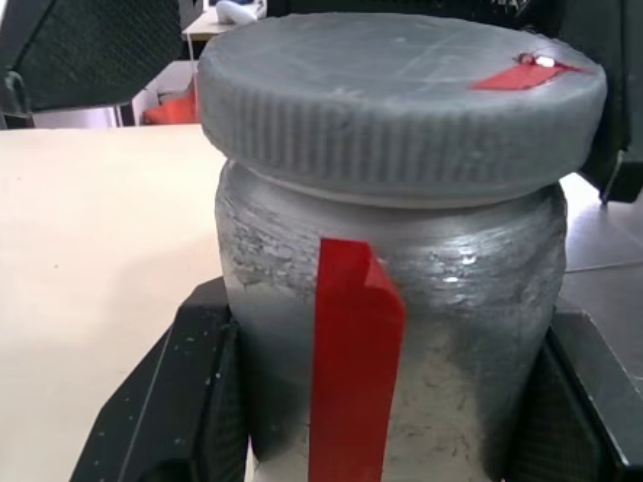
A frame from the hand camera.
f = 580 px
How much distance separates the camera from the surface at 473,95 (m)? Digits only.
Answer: 0.056
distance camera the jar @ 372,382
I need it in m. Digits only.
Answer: 0.064
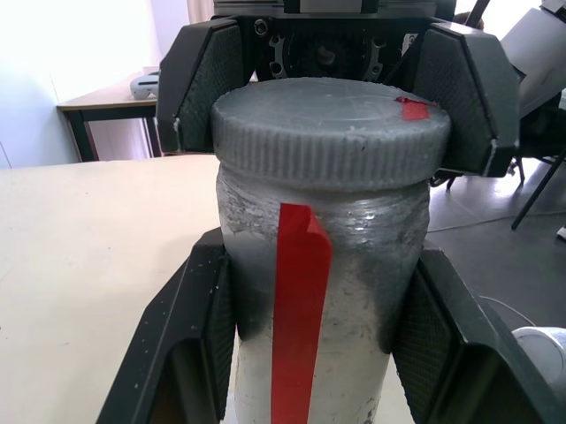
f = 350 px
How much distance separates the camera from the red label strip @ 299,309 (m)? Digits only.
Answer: 0.066
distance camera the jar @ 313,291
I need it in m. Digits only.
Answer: 0.064
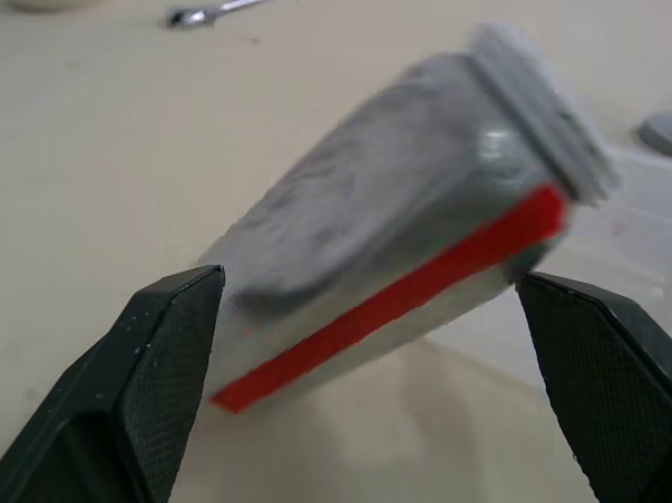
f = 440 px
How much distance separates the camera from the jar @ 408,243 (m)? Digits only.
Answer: 0.086
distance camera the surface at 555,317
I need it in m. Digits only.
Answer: 0.083
